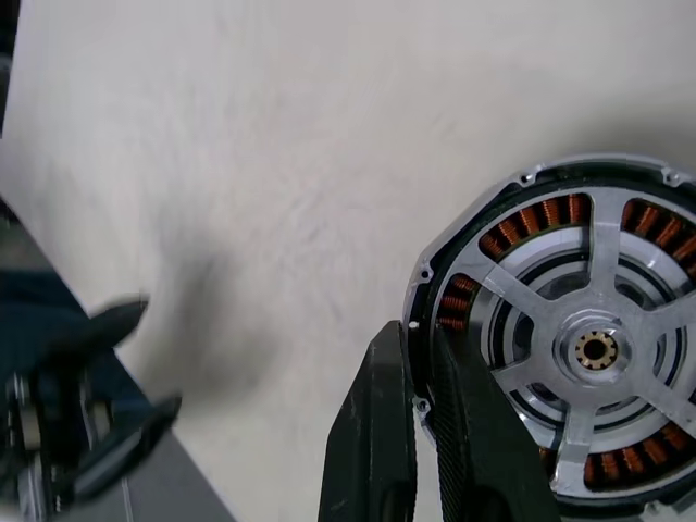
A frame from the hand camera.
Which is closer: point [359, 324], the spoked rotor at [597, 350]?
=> That would be the spoked rotor at [597, 350].
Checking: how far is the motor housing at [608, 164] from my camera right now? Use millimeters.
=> The motor housing at [608, 164] sits about 81 mm away.
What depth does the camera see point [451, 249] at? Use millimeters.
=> Maybe 91 mm.
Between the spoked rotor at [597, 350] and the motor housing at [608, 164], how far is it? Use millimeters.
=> Approximately 37 mm.
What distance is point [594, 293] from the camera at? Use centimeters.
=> Close to 8.6 cm.
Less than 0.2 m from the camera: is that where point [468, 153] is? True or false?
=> true
